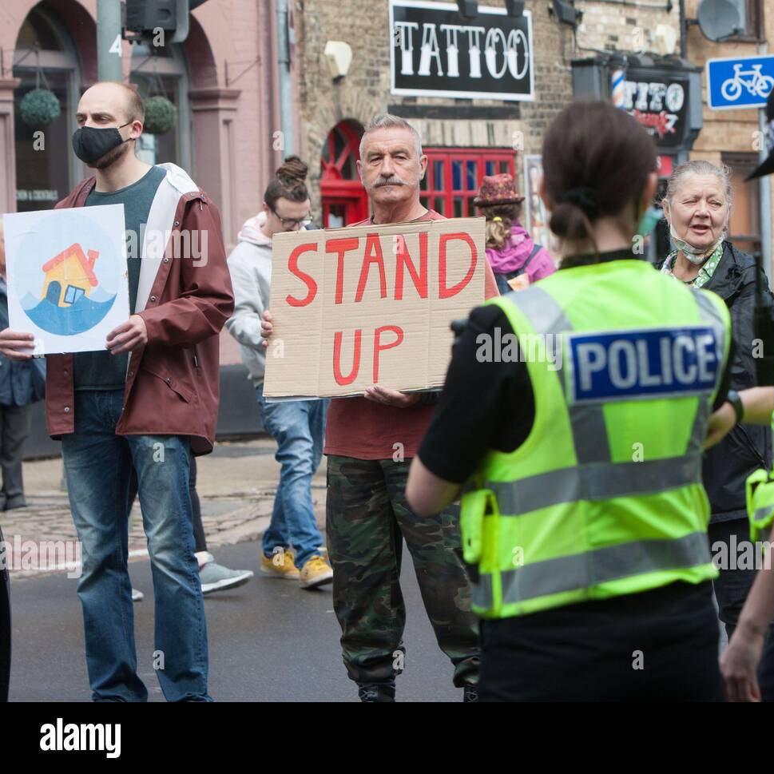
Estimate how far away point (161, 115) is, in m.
15.422
